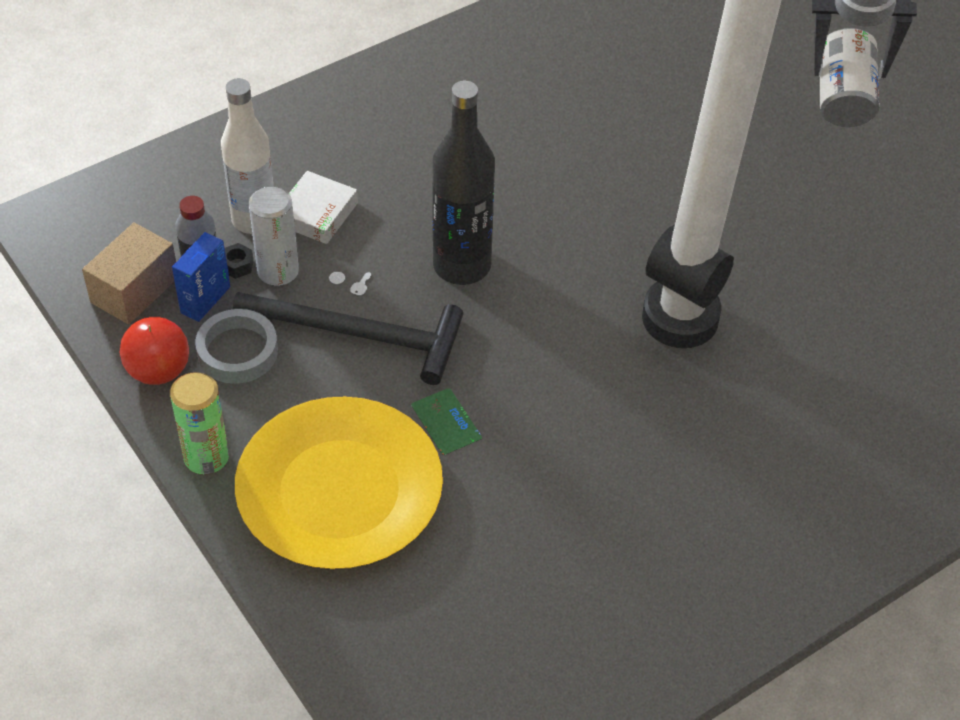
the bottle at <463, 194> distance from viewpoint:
6.7 ft.
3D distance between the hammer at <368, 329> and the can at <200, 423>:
0.9 ft.
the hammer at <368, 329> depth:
6.8 ft.
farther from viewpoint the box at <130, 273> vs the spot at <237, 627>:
The spot at <237, 627>.
